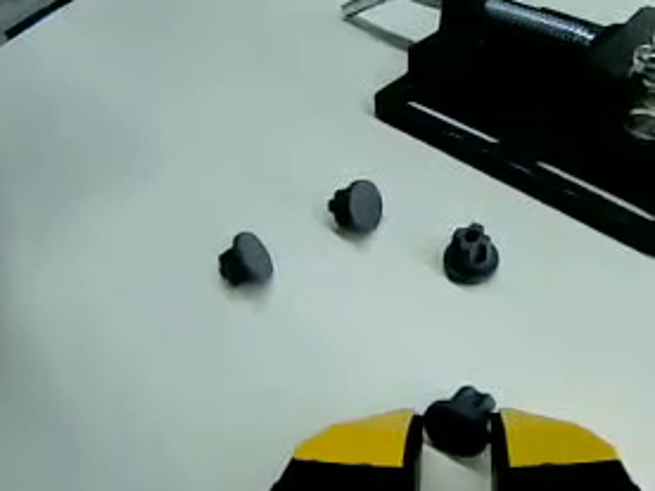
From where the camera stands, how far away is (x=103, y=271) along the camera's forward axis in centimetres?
20.3

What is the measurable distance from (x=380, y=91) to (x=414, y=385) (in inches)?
5.78

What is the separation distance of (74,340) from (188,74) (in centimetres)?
18.7

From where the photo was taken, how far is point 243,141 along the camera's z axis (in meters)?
0.24

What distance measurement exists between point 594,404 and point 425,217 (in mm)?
92

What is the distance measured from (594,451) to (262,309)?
11.9 cm

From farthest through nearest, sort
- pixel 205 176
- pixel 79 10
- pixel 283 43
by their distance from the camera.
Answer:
pixel 79 10 → pixel 283 43 → pixel 205 176

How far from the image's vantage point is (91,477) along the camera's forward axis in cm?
14.4

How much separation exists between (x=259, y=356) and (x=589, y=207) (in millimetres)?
127

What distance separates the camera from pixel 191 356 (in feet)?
0.55

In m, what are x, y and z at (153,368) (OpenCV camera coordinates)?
(-0.063, 0.044, 0.168)

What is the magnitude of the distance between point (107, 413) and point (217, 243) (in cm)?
8.1

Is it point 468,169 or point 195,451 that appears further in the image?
point 468,169

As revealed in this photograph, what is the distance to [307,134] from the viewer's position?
9.18 inches

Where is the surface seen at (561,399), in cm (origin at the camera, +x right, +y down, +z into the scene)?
(6.4, 4.7, 12.9)

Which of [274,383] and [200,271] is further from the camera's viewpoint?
[200,271]

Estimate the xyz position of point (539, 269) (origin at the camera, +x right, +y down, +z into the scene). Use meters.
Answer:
(0.071, 0.009, 0.159)

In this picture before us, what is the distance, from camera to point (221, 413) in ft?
0.50

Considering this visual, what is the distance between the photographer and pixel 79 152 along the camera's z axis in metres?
0.27

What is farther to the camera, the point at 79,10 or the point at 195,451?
the point at 79,10

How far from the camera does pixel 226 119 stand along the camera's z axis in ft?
0.84

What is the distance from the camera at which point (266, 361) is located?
0.16 m

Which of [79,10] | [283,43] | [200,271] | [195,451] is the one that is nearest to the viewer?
[195,451]
